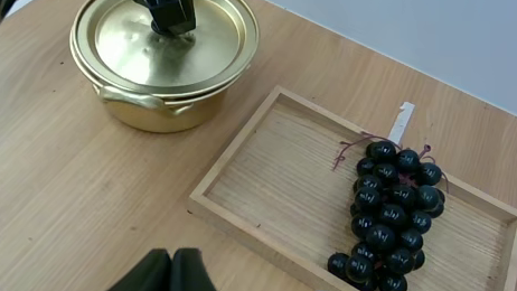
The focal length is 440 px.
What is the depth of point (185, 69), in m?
0.375
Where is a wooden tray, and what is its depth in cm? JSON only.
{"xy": [273, 191], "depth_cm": 39.0}
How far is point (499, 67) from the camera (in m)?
0.463
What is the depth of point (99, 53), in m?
0.384
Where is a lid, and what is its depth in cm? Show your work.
Location: (116, 48)
Endpoints: (72, 44), (258, 34)
Apparent size = sqrt((258 - 72)^2 + (44 - 34)^2) = 186 px
Actual size ≈ 16.9 cm
Distance = focal length * actual size / apparent size = 440 * 16.9 / 186 = 40.0 cm
